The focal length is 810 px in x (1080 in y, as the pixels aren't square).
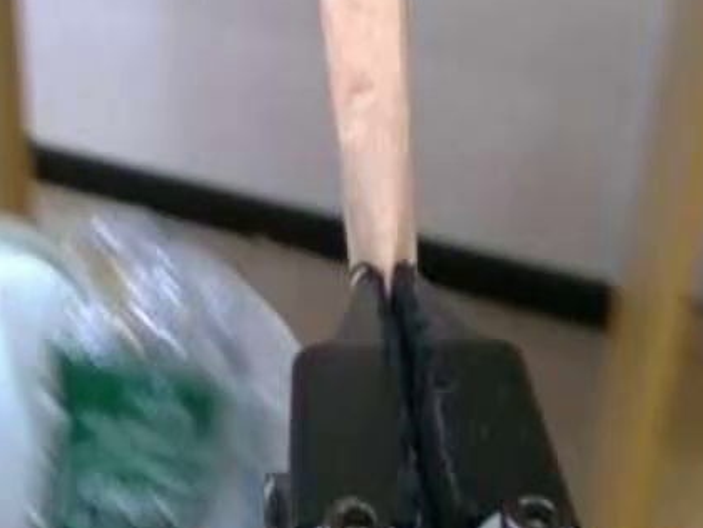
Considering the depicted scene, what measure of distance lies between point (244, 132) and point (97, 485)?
903 mm

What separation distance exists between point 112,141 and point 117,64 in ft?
0.274

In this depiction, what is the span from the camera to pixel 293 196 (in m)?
1.080

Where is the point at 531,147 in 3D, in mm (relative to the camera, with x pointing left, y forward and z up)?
(-216, 991, 104)

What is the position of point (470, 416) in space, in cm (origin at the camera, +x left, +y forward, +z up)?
(-1.6, 11.1, -1.6)

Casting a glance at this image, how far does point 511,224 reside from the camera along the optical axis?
102.5cm

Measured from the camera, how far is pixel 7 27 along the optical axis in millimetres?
826

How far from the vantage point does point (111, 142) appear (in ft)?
3.770

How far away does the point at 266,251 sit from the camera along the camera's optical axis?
1040mm

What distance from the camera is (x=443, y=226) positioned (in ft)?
3.457

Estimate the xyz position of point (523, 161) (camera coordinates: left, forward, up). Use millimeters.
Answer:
(-207, 998, 93)

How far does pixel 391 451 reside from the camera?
0.105 meters

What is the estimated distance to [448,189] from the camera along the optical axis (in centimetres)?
103.8

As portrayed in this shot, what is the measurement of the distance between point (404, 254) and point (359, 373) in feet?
0.106

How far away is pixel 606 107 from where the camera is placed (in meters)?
0.951
